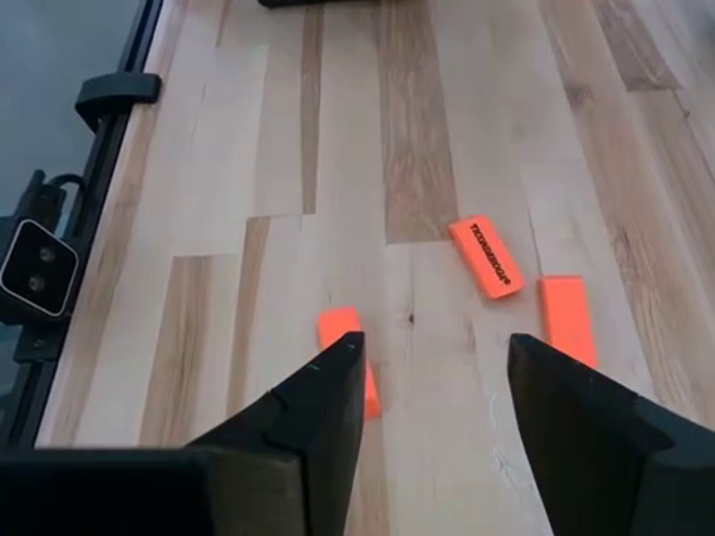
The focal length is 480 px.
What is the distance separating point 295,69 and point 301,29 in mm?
48

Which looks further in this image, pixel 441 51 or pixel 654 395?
pixel 441 51

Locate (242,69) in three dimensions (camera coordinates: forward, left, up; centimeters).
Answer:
(38.2, 8.8, 15.3)

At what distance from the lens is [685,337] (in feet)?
0.803

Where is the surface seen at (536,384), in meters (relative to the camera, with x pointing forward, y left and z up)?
(0.085, -0.032, -0.021)

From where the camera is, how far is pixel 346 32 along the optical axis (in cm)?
39.2

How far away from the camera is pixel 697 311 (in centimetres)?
25.1

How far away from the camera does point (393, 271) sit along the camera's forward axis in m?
0.283

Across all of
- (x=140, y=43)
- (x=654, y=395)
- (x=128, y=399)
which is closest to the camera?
(x=654, y=395)

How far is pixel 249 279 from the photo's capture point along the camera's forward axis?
291 millimetres

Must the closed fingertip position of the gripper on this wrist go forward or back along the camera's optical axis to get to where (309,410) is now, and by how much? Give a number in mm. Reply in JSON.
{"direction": "back", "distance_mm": 37}

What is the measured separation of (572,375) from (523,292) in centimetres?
19.7

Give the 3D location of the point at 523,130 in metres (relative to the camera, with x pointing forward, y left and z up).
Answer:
(0.324, -0.114, 0.094)

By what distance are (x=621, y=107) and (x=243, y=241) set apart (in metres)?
0.272

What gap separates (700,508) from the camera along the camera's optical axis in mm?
46

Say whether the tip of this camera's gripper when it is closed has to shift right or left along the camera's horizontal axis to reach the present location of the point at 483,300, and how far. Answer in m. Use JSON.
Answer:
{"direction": "right", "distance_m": 0.052}

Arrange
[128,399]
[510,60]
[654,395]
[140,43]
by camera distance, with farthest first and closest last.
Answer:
[140,43], [510,60], [128,399], [654,395]

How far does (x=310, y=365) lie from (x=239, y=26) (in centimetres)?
39.6

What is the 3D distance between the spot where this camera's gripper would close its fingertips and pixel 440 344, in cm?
15.4

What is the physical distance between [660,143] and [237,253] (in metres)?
0.283

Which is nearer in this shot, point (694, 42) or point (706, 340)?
point (706, 340)

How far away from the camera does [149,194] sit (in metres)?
0.330

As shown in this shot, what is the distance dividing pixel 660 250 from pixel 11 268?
0.350 metres

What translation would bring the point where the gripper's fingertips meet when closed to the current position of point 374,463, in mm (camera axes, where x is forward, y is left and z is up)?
(126, 10, -75)

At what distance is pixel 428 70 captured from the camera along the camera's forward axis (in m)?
0.362

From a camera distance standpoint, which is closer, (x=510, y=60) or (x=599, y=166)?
(x=599, y=166)

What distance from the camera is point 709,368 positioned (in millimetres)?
236
